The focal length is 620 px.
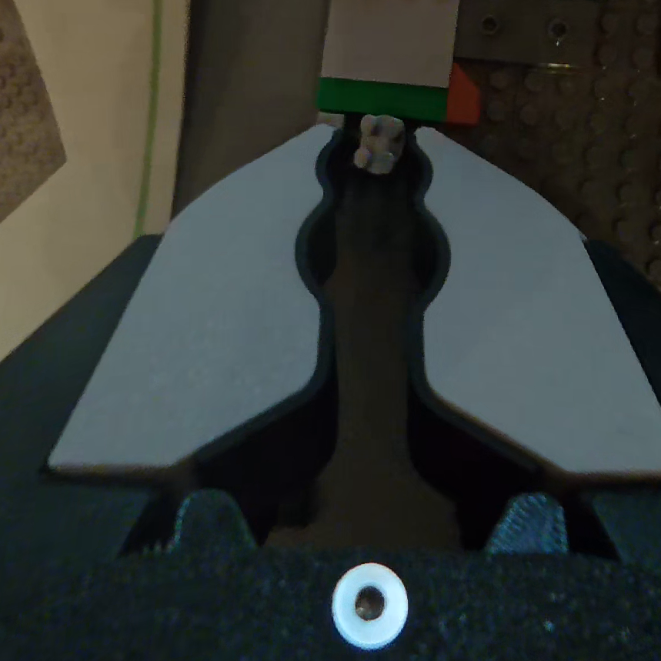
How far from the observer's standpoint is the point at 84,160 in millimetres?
164

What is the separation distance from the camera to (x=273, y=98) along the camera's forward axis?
154 mm

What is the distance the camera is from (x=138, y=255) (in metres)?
0.092

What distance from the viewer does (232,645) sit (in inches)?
2.15

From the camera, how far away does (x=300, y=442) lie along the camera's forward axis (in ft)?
0.251

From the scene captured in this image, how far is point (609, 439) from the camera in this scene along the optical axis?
0.069m

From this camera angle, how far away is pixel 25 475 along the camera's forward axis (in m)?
0.070
